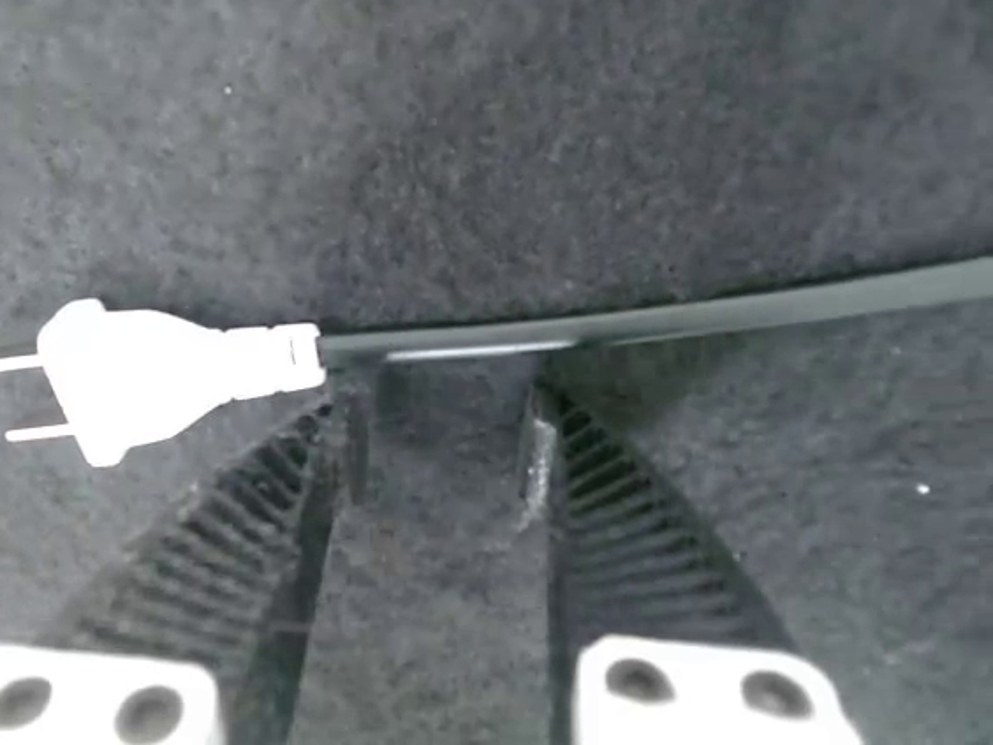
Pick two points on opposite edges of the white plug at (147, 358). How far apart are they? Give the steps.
Physical span: about 2.4 cm
Opposite edges: (129, 310), (177, 433)
Span in pixels = sqrt((177 - 129)^2 + (433 - 310)^2) = 132 px
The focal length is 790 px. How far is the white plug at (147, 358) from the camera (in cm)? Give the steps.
Distance from the camera = focal length * physical span / span in pixels = 790 * 2.4 / 132 = 14.4 cm
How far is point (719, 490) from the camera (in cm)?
14.2
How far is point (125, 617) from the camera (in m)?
0.09
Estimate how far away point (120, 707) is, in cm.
7.3
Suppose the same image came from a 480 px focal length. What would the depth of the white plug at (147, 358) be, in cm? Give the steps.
Distance from the camera = focal length * physical span / span in pixels = 480 * 2.4 / 132 = 8.7 cm
